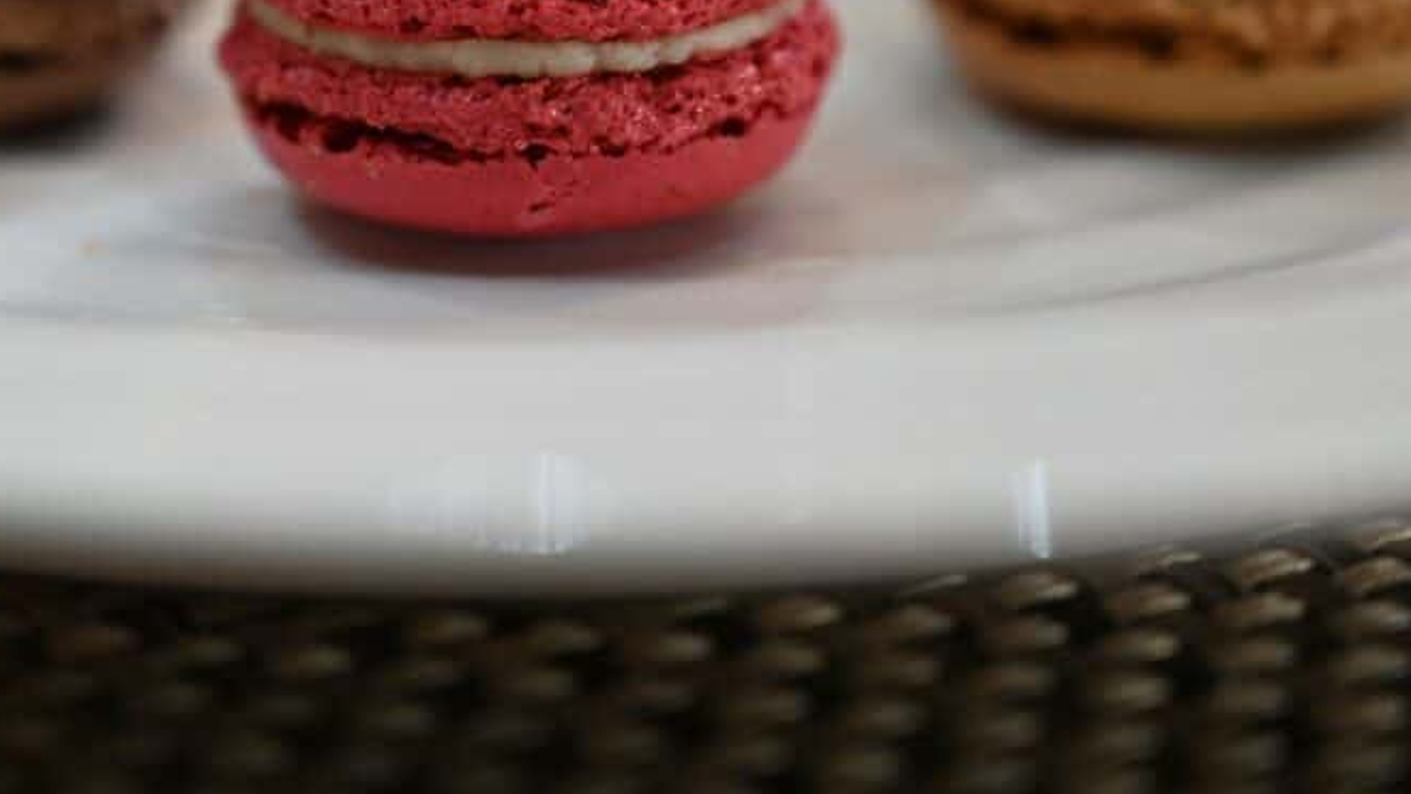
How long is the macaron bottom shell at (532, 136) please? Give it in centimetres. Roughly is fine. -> about 4 cm
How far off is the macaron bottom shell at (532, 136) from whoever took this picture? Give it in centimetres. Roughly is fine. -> about 27 cm
